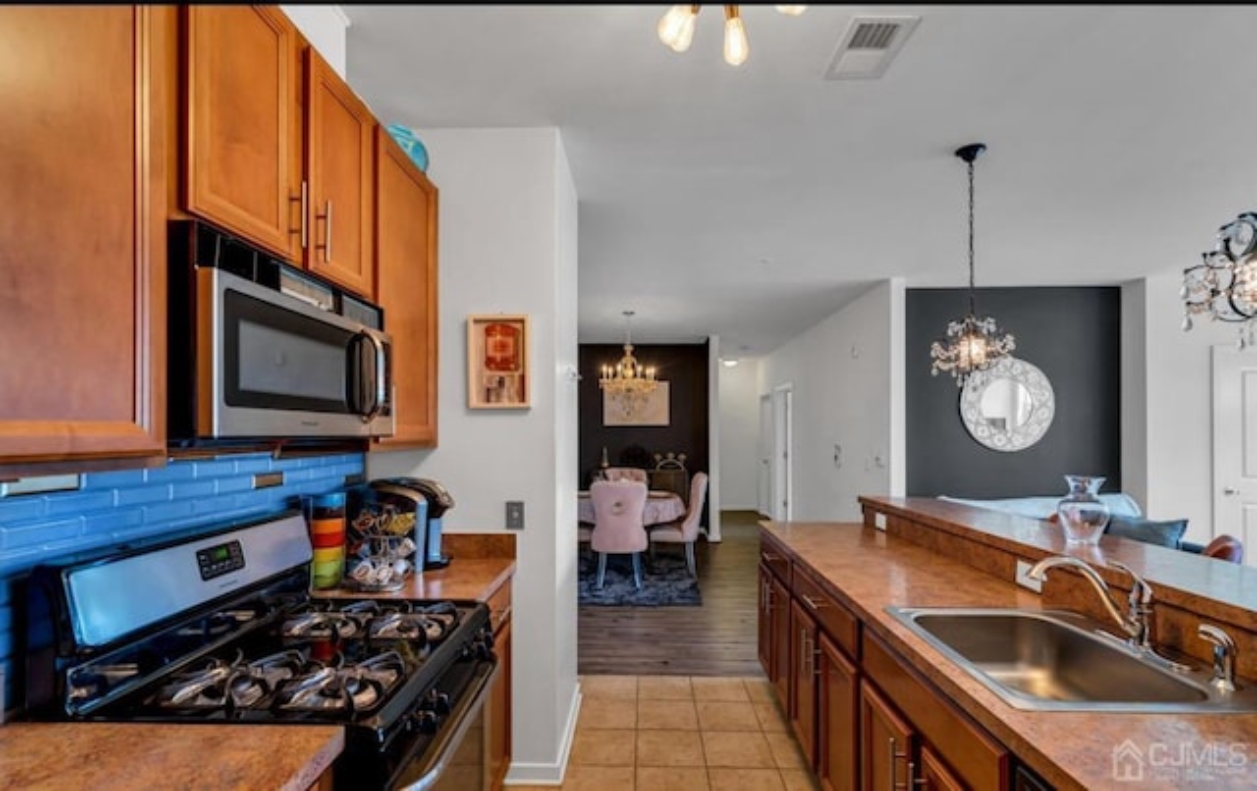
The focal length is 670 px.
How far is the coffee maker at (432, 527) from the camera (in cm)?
230.1
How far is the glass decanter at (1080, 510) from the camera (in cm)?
209.0
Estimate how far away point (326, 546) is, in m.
2.05
